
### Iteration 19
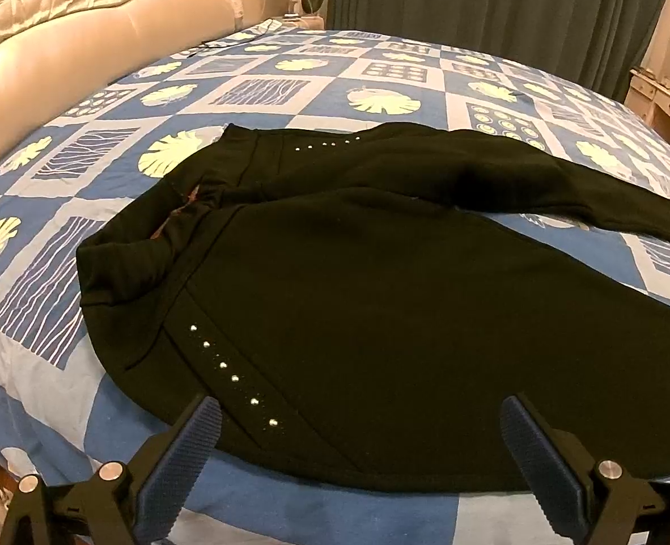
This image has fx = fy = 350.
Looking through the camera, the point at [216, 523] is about 138 mm away.
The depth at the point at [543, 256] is 270 mm.
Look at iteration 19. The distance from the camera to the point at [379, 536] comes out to 137 mm.

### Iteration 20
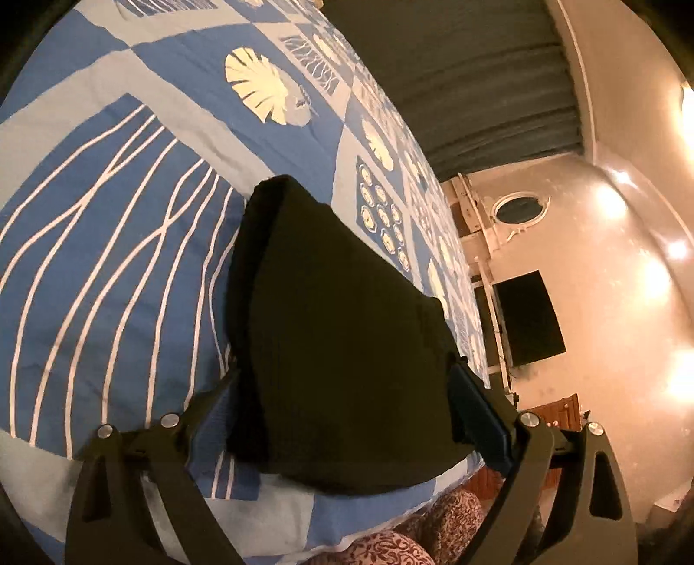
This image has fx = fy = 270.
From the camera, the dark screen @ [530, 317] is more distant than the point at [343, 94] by 1538 mm.
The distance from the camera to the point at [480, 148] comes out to 2741 mm.

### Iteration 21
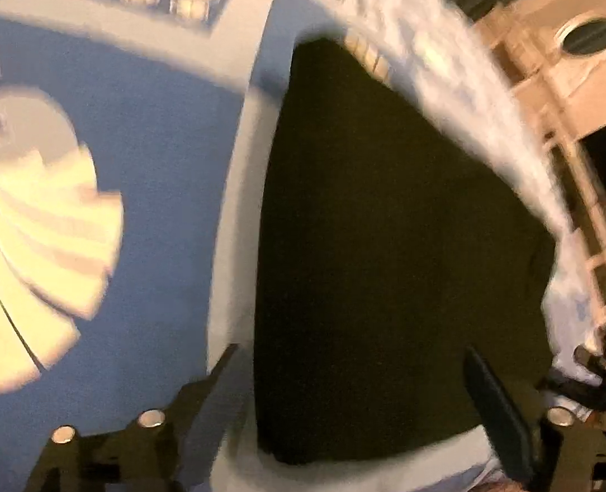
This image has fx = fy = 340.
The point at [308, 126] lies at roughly 182 mm from the camera.

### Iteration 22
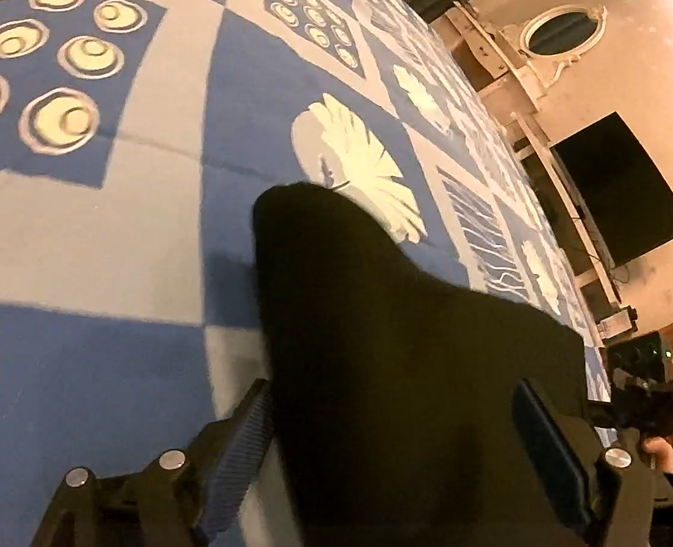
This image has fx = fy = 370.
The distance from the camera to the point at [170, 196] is 135 mm.
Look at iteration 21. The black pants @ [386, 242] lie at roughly 181 mm from the camera.

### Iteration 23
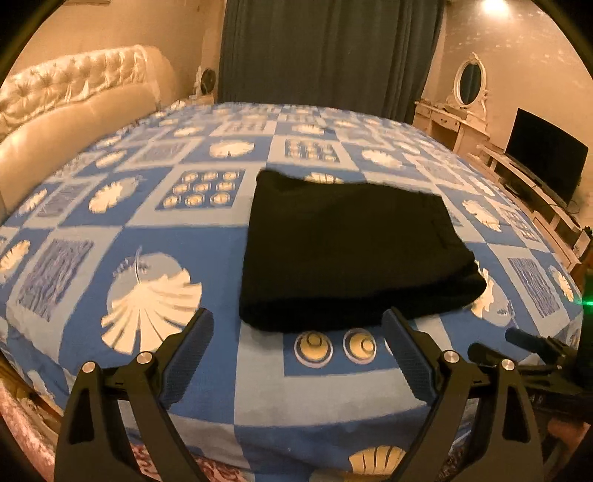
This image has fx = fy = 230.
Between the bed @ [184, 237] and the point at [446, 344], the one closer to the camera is the point at [446, 344].
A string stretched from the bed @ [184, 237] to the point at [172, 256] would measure 39 mm.
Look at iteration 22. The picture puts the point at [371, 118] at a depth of 323 mm.
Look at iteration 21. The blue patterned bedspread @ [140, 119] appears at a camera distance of 166 mm.
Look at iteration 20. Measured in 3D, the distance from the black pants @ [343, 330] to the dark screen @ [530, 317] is 2424 mm.
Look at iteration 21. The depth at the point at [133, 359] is 125 mm.
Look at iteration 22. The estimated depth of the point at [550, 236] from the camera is 880 mm.
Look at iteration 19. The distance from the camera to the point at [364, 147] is 320 mm.
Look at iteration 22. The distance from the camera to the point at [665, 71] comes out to 1465 mm.
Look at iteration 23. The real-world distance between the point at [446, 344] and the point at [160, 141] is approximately 938 mm.
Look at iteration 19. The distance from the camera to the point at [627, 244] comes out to 318 mm.
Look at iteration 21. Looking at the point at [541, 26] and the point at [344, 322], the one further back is the point at [541, 26].
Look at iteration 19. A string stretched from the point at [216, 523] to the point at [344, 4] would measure 3169 mm.
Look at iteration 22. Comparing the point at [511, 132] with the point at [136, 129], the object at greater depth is the point at [511, 132].
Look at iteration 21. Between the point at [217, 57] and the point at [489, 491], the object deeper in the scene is the point at [489, 491].
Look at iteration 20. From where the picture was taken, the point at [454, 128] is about 2561 mm away.
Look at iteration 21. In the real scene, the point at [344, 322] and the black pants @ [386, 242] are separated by 52 mm, point to point.
